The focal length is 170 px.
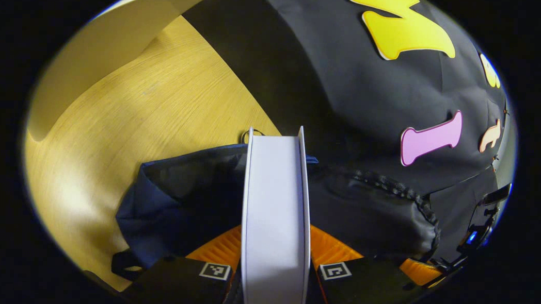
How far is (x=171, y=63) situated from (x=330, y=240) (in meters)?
0.312

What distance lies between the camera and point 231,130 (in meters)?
0.292

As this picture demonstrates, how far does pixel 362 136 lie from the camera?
1.326 ft

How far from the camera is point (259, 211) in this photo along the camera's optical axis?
0.095 metres

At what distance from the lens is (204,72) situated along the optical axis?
24.9 centimetres

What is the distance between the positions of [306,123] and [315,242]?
361 millimetres

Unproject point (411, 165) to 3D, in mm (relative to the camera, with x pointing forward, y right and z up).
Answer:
(408, 474, -45)

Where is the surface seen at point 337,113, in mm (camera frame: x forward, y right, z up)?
(369, 161, 108)

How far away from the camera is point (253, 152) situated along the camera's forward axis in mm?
116

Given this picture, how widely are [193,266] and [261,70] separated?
378 mm

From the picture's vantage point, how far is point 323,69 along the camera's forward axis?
0.293 m

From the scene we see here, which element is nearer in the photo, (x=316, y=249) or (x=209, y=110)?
(x=316, y=249)

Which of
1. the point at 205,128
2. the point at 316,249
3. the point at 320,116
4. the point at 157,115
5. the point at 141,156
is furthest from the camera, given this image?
the point at 320,116

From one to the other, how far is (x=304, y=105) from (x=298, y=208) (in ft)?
1.084

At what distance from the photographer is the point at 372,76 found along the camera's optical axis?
27.6 centimetres

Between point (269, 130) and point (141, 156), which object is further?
point (269, 130)

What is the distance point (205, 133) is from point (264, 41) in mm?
238

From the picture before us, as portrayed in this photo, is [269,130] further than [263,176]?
Yes

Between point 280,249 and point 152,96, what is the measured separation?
22.9 cm

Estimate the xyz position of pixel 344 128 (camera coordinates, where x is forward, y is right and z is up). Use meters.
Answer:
(0.399, 0.192, 0.071)

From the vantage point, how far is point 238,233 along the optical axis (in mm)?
106

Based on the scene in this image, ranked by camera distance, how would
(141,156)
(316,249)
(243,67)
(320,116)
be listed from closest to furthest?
1. (316,249)
2. (141,156)
3. (243,67)
4. (320,116)

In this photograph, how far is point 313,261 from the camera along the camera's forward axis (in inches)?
2.92
